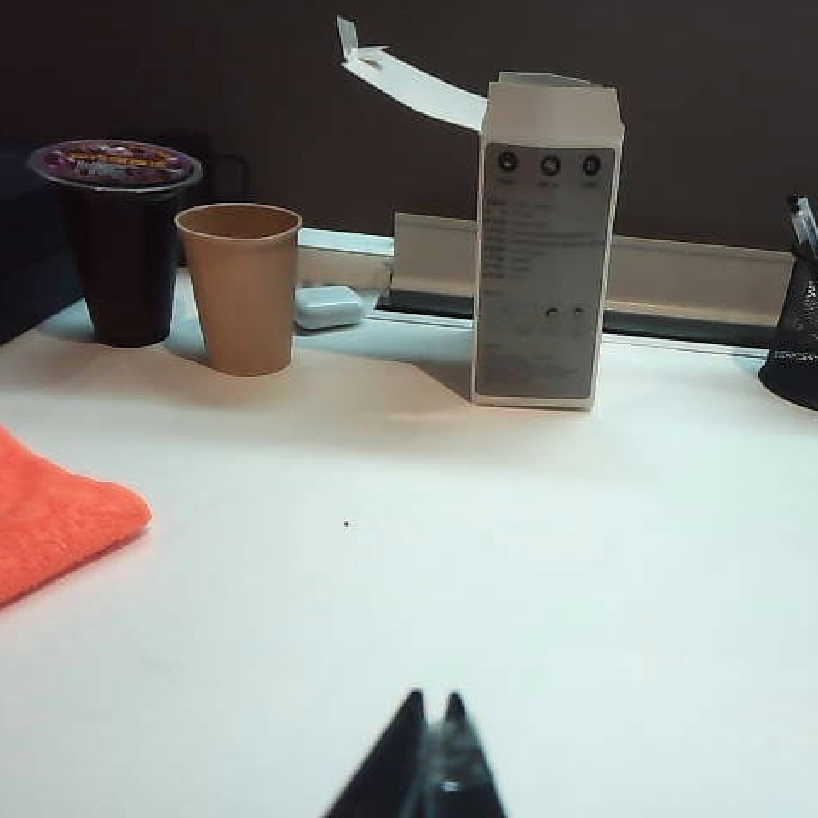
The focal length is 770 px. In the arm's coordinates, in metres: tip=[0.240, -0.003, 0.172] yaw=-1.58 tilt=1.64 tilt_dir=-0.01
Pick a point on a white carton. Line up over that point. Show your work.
White carton: pixel (541, 237)
Spot straight below the gripper: below the image
Offset right in the image ≈ 0.026 m
Offset up in the image ≈ 0.372 m
Image right, in the arm's axes = (cos(yaw), sin(yaw)) = (cos(-1.58), sin(-1.58)) = (-0.009, -1.000)
Image up, in the arm's axes = (-sin(yaw), cos(yaw)) = (1.000, -0.009)
Move = offset right × image right + offset up × image up = 0.026 × (-0.009, -1.000) + 0.372 × (1.000, -0.009) = (0.372, -0.029) m
Goal = tip + move = (0.240, -0.003) + (0.372, -0.029) = (0.612, -0.032) m
Distance to move = √(0.372² + (-0.029)²) = 0.373 m
Lined up to begin with (within 0.02 m)? 0.373 ≥ 0.02, so no
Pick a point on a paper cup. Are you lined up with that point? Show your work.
Paper cup: pixel (242, 287)
Spot straight below the gripper: below the image
Offset right in the image ≈ -0.150 m
Offset up in the image ≈ 0.383 m
Image right, in the arm's axes = (cos(yaw), sin(yaw)) = (cos(-1.58), sin(-1.58)) = (-0.009, -1.000)
Image up, in the arm's axes = (-sin(yaw), cos(yaw)) = (1.000, -0.009)
Move = offset right × image right + offset up × image up = -0.150 × (-0.009, -1.000) + 0.383 × (1.000, -0.009) = (0.384, 0.147) m
Goal = tip + move = (0.240, -0.003) + (0.384, 0.147) = (0.624, 0.144) m
Distance to move = √(0.384² + 0.147²) = 0.411 m
Lined up (within 0.02 m)? 0.411 ≥ 0.02, so no
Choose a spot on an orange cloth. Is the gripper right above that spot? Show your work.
Orange cloth: pixel (17, 510)
Spot straight below the gripper: below the image
Offset right in the image ≈ -0.200 m
Offset up in the image ≈ 0.218 m
Image right, in the arm's axes = (cos(yaw), sin(yaw)) = (cos(-1.58), sin(-1.58)) = (-0.009, -1.000)
Image up, in the arm's axes = (-sin(yaw), cos(yaw)) = (1.000, -0.009)
Move = offset right × image right + offset up × image up = -0.200 × (-0.009, -1.000) + 0.218 × (1.000, -0.009) = (0.220, 0.198) m
Goal = tip + move = (0.240, -0.003) + (0.220, 0.198) = (0.460, 0.195) m
Distance to move = √(0.220² + 0.198²) = 0.296 m
Lined up (within 0.02 m)? 0.296 ≥ 0.02, so no
